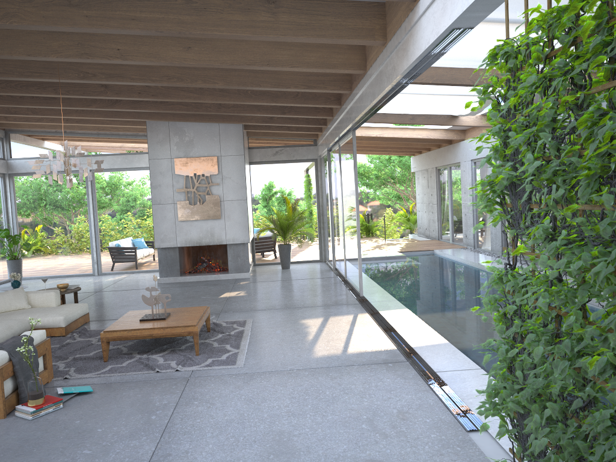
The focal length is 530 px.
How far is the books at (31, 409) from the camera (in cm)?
447.5
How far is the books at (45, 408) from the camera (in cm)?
447.2
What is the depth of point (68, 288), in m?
8.534
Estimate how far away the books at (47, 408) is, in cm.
448.2
